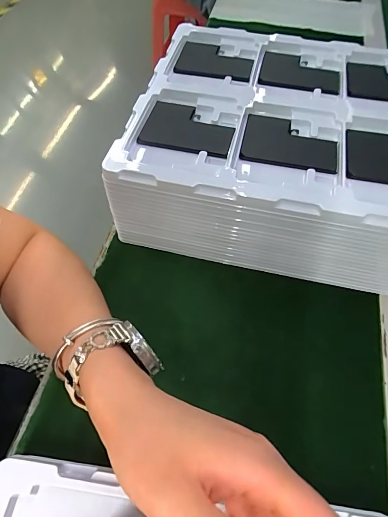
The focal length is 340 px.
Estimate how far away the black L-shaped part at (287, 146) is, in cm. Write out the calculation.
Edge pixels: (243, 136), (337, 151)
Physical size ≈ 9.3 cm
Size in pixels = √((337 − 243)² + (151 − 136)²) = 95 px
Depth = focal length × physical size / size in pixels = 340 × 9.3 / 95 = 33.3 cm
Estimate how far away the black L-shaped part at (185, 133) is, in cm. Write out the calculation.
Edge pixels: (145, 121), (232, 136)
Physical size ≈ 8.9 cm
Size in pixels = √((232 − 145)² + (136 − 121)²) = 88 px
Depth = focal length × physical size / size in pixels = 340 × 8.9 / 88 = 34.4 cm
